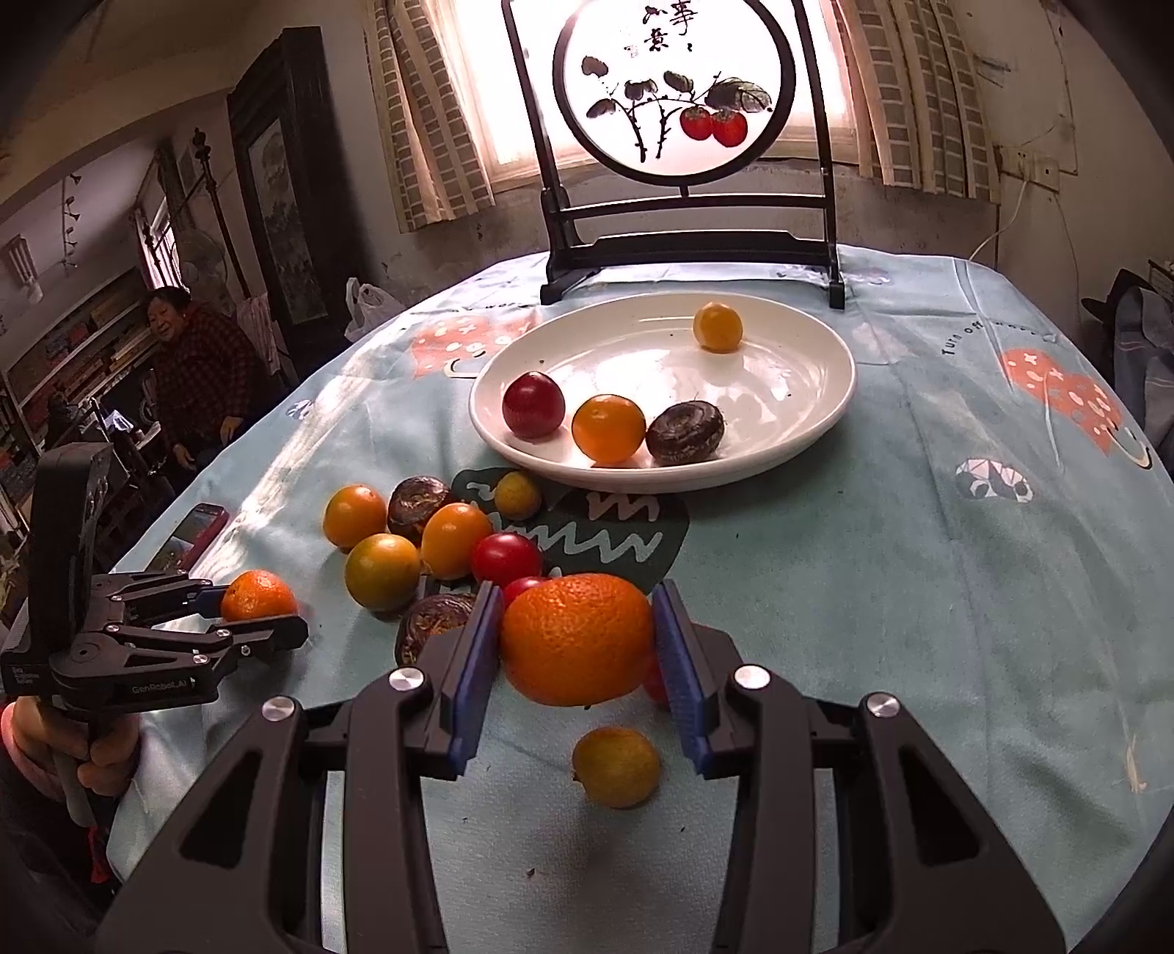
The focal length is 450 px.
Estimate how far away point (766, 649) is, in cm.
15.4
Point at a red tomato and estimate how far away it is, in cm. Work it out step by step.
Pixel: (534, 404)
Edge pixels: (512, 381), (555, 432)
Size in the image = √((555 - 512)² + (432 - 381)²) = 67 px
Physical size ≈ 4.2 cm
Distance from the camera = focal length × physical size / size in the image = 450 × 4.2 / 67 = 28.2 cm
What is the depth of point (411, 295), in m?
1.51
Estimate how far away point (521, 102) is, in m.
0.94
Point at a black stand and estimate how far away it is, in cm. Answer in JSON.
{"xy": [676, 133], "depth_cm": 39.9}
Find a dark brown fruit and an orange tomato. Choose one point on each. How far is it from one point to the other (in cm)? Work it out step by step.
Dark brown fruit: at (684, 434), depth ≈ 22.4 cm
Orange tomato: at (607, 428), depth ≈ 23.2 cm
Gap in the image plane ≈ 3.9 cm
Depth gap = 23.2 - 22.4 = 0.8 cm
Straight-line distance = √(gap in the image plane² + depth gap²) = √(3.9² + 0.8²) = 4.0 cm
